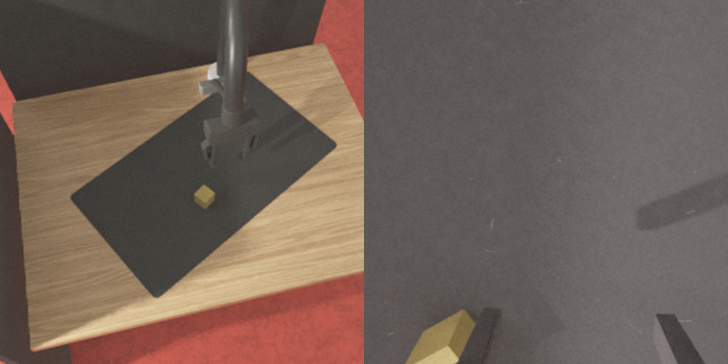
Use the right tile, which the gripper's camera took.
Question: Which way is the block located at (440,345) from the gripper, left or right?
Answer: That's left.

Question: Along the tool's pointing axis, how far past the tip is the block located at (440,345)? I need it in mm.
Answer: The block located at (440,345): 26 millimeters.

